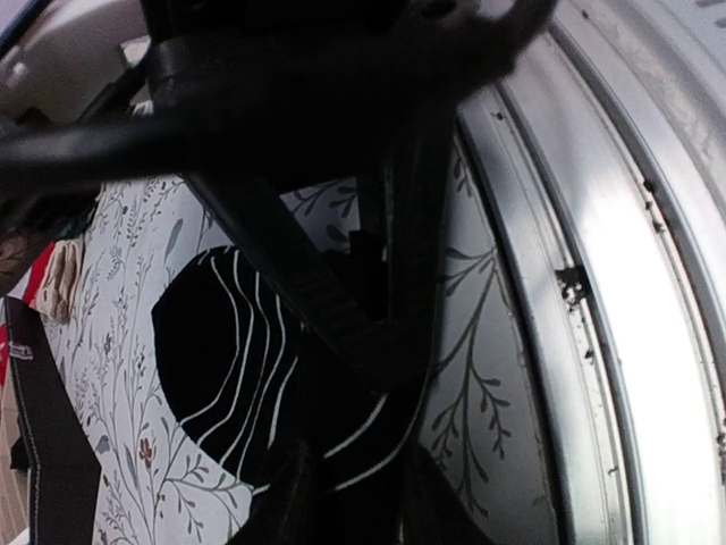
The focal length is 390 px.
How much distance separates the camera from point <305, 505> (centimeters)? 6.6
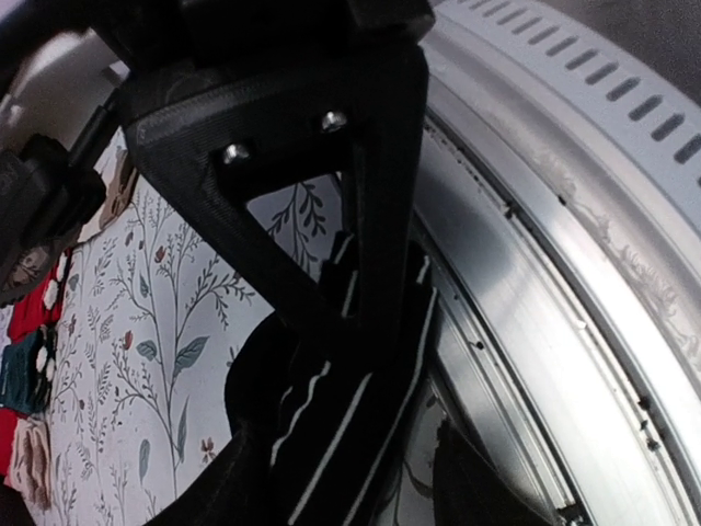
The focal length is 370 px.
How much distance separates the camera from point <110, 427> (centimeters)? 18.0
